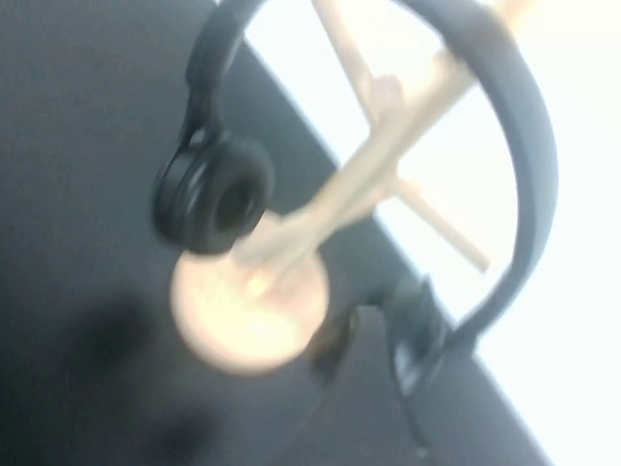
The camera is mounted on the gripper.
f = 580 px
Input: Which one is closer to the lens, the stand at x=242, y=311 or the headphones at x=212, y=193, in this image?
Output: headphones
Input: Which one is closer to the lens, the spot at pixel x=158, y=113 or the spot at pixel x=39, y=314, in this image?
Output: spot at pixel x=39, y=314
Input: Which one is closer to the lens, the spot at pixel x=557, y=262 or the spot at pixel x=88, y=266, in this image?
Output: spot at pixel x=88, y=266
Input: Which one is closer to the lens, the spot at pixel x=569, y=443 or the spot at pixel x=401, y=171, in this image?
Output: spot at pixel x=401, y=171
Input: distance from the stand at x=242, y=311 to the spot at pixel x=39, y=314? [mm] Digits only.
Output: 136
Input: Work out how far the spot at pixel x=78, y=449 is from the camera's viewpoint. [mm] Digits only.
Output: 342
